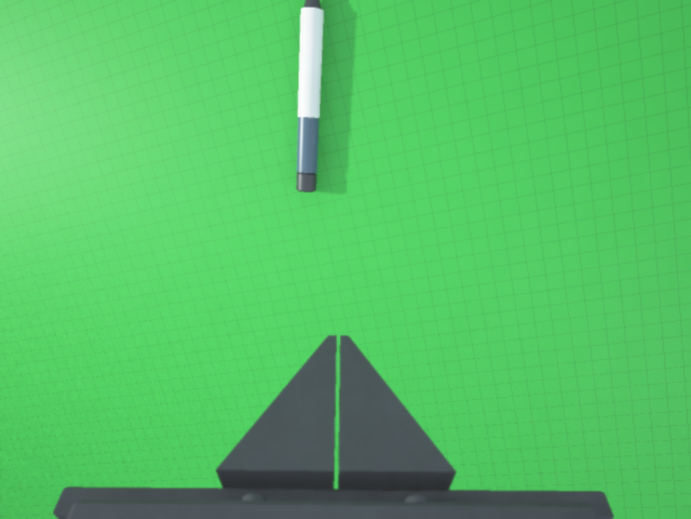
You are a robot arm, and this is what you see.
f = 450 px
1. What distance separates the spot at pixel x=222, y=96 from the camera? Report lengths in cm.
about 23.9 centimetres
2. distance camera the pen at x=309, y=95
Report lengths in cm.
about 22.0 centimetres
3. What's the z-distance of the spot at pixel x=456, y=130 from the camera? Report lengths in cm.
about 22.0 centimetres
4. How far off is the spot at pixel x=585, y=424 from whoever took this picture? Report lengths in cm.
about 24.4 centimetres
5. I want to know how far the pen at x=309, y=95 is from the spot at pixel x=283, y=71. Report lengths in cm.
about 2.3 centimetres
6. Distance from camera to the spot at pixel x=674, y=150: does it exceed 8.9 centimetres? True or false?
true
